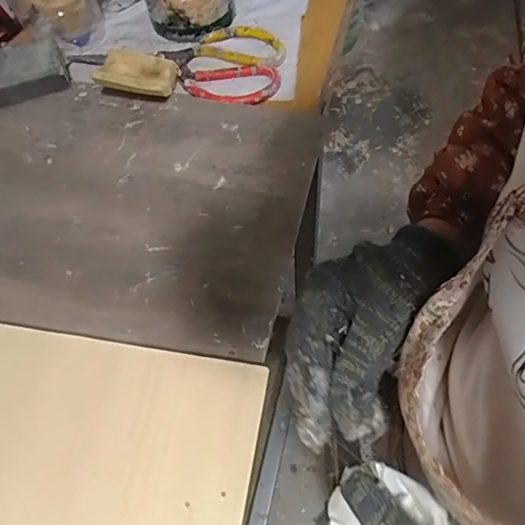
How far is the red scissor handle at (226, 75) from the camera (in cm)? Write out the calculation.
Opposite edges: (181, 85), (280, 85)
True span: about 10.5 cm
Apparent span = 280 - 181 = 99 px
Focal length: about 470 px
Depth = focal length * true span / apparent span = 470 * 10.5 / 99 = 49.8 cm
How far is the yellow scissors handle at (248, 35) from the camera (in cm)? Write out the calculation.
Opposite edges: (198, 43), (285, 47)
True span: about 9.7 cm
Apparent span = sqrt((285 - 198)^2 + (47 - 43)^2) = 87 px
Depth = focal length * true span / apparent span = 470 * 9.7 / 87 = 52.4 cm
